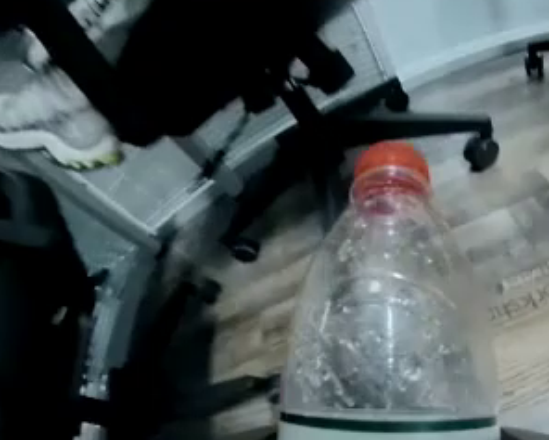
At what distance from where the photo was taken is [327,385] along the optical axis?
53mm

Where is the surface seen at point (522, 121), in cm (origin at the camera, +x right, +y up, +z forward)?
(51.9, 26.4, 47.5)

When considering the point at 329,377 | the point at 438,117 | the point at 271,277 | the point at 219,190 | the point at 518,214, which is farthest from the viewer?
the point at 219,190

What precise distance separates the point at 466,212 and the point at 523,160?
17.5cm

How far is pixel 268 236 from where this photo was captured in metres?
0.773

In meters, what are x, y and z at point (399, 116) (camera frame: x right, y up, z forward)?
(0.224, 0.211, 0.510)

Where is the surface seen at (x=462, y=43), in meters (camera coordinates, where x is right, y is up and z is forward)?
(0.535, 0.616, 0.742)

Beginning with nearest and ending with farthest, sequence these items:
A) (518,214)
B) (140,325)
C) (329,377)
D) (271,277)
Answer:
(329,377) < (518,214) < (271,277) < (140,325)

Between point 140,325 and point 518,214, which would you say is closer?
point 518,214

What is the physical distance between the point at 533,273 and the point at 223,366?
2.085ft

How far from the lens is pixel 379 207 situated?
0.087m

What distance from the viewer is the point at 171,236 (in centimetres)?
128.2

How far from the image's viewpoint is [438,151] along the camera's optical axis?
1.878ft

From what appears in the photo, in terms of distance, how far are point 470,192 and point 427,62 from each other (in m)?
0.602

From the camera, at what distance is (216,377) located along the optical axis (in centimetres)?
59.0

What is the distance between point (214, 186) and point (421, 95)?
2.671ft

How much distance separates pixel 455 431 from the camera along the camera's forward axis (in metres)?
0.038

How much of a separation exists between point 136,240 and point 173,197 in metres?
0.232

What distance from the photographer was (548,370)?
19.6 cm

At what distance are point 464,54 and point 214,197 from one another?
1.038m

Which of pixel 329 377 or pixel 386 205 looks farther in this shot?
pixel 386 205

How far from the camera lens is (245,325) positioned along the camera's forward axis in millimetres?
621

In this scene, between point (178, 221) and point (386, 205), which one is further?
point (178, 221)
